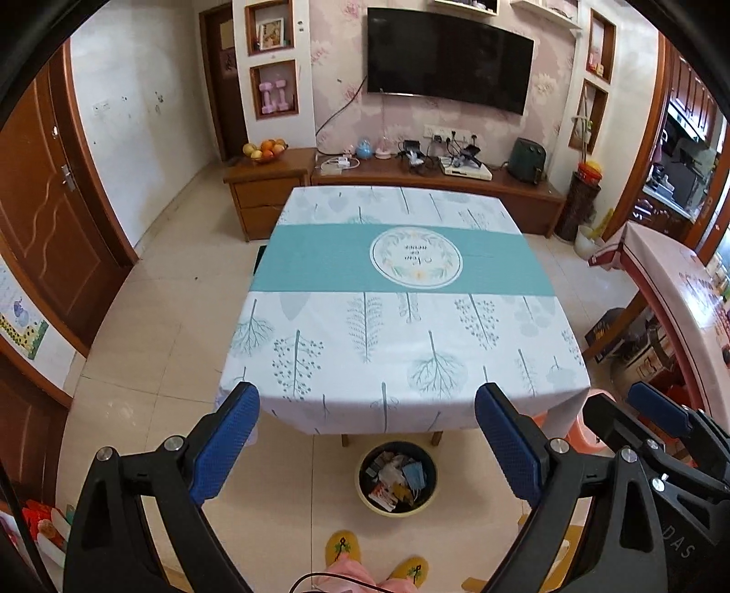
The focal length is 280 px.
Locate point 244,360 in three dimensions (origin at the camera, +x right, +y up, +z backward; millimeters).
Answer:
(-201, -87, -434)

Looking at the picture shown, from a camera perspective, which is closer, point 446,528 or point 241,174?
point 446,528

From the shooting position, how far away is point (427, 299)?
1.714 ft

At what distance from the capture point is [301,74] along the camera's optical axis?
1.21m

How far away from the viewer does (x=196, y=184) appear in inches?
93.86

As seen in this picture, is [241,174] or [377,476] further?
[241,174]

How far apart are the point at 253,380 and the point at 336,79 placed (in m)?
1.80

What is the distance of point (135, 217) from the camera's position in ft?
5.29

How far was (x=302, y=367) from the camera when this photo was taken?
0.43 m

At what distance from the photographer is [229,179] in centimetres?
133.7

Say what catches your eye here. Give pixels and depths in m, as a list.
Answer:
- table (411, 319): 0.491 m
- trash (398, 475): 0.749 m

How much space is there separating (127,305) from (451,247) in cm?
192.0

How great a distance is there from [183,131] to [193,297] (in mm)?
1994

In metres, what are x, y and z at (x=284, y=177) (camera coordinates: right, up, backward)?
(-0.435, 0.709, -1.367)

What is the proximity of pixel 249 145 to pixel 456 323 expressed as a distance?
156.0cm

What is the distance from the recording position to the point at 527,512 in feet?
2.39

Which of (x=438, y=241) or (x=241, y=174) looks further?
(x=241, y=174)

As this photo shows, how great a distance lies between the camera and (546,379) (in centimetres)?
40.8
